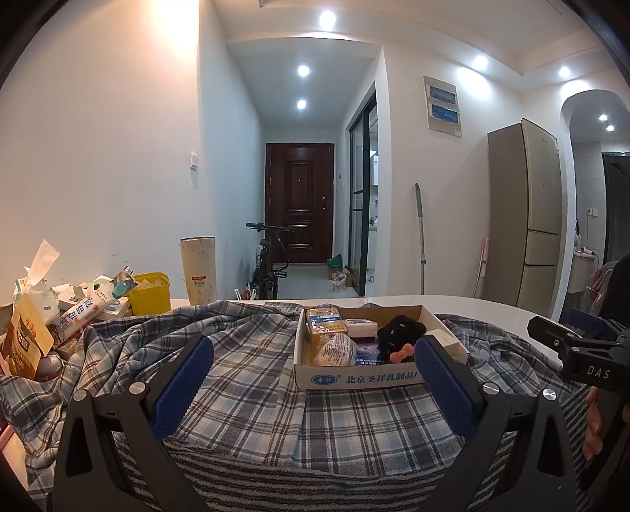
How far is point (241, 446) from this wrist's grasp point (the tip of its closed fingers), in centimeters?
17.1

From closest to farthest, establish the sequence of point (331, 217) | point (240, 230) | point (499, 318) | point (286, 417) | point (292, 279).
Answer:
1. point (286, 417)
2. point (499, 318)
3. point (240, 230)
4. point (292, 279)
5. point (331, 217)

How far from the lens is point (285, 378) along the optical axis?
0.298 meters

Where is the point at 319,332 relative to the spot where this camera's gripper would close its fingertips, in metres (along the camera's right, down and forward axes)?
(0.007, 0.063, 0.216)

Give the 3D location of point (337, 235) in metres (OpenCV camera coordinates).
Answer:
(0.383, -0.499, 4.004)

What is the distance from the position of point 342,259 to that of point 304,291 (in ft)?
3.192

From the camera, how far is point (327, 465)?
0.551ft

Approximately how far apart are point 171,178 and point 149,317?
944mm

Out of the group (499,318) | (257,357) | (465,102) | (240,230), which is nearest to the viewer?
(257,357)

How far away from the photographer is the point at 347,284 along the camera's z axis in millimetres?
3154

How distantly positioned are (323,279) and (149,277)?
3030 millimetres

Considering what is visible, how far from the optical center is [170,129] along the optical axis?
2.900ft

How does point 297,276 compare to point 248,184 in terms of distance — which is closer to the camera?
point 248,184

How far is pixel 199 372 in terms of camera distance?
0.090 meters

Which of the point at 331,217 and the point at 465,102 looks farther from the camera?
the point at 331,217

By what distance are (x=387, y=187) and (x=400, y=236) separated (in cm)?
37.1

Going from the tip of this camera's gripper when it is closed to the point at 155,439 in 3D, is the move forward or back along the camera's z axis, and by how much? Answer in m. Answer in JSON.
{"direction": "back", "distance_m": 0.088}

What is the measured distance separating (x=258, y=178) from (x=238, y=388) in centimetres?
363.8

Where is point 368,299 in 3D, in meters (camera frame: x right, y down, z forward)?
(0.144, 0.091, 0.628)

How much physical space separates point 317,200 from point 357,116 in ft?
6.025

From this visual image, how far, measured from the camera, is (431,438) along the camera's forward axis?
0.185m

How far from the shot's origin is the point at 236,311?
43.9 cm

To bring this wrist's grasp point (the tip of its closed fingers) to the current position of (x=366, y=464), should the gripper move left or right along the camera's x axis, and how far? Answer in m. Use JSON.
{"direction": "right", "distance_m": 0.049}

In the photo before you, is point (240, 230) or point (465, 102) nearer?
point (465, 102)

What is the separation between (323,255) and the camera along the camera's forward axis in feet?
14.369

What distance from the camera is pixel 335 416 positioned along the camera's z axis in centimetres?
23.5

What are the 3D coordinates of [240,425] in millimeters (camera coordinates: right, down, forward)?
(-81, 173, 213)
